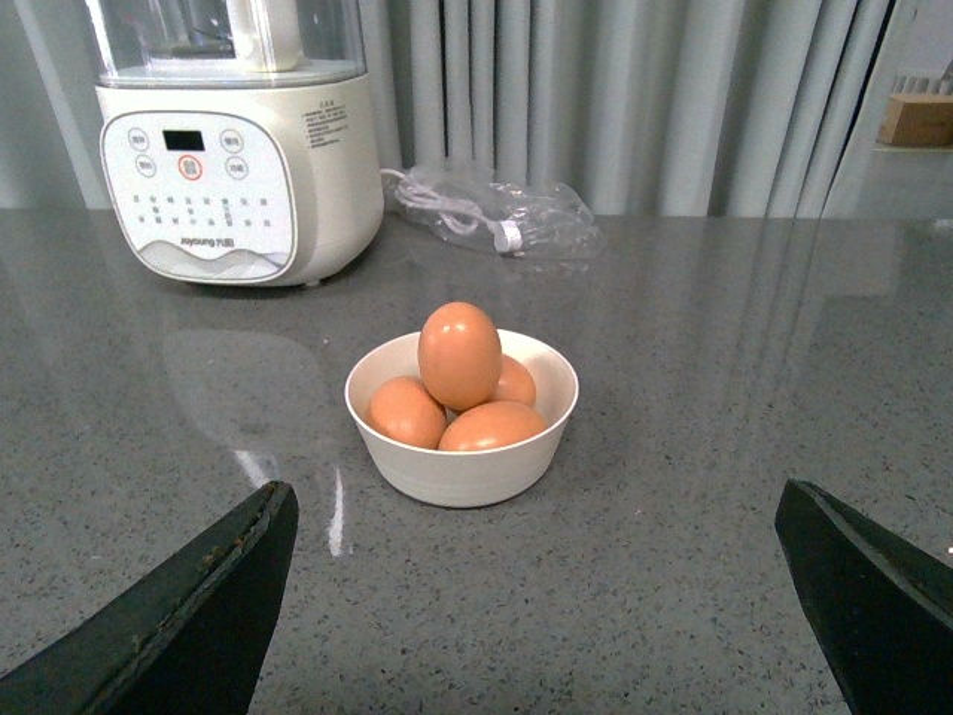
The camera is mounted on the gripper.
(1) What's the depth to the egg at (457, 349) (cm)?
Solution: The egg at (457, 349) is at a depth of 28.2 cm.
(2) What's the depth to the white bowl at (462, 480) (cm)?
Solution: The white bowl at (462, 480) is at a depth of 27.1 cm.
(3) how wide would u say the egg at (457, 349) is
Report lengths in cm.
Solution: Width-wise, the egg at (457, 349) comes in at 4.1 cm.
